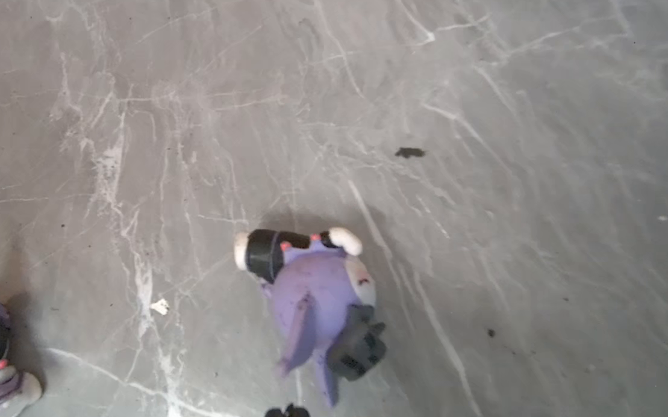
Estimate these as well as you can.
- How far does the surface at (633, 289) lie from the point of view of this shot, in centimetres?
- approximately 14.5 cm
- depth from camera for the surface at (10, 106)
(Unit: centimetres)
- approximately 19.3 cm
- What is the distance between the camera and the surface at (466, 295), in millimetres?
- approximately 150 mm
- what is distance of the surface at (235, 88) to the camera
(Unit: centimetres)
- approximately 17.9 cm
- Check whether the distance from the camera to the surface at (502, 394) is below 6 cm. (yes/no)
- no
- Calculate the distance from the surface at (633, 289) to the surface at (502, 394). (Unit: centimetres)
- approximately 5.3 cm
